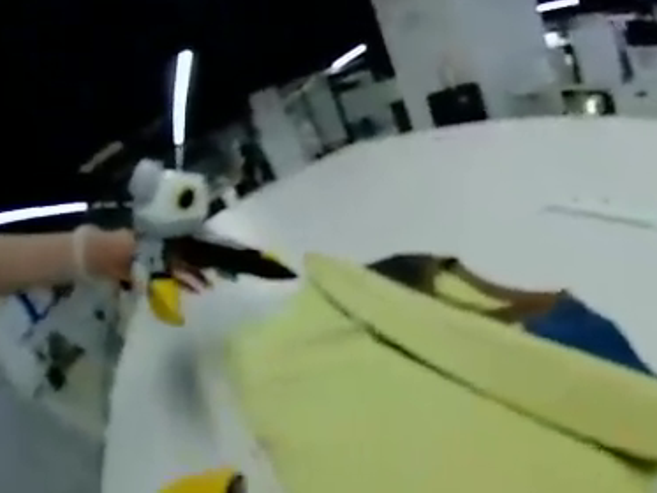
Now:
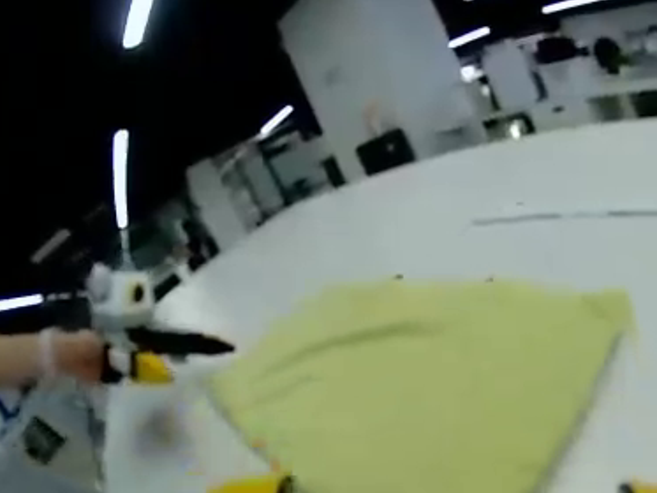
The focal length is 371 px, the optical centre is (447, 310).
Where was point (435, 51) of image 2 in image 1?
[521, 13]
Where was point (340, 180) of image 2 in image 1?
[408, 126]
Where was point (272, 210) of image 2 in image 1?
[334, 144]
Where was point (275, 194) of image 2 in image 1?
[340, 129]
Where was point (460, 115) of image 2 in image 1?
[539, 80]
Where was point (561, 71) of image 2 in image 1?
[648, 56]
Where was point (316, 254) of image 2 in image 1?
[366, 207]
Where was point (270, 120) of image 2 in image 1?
[342, 56]
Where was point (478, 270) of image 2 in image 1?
[545, 273]
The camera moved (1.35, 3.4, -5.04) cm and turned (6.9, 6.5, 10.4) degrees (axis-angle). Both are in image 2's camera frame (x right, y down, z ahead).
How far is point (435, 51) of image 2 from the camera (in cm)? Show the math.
In image 1: (521, 13)
Lens distortion: too large to triangulate
Estimated depth ≈ 267.0 cm
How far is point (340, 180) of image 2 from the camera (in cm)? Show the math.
In image 1: (408, 126)
Lens distortion: too large to triangulate
Estimated depth ≈ 331.3 cm
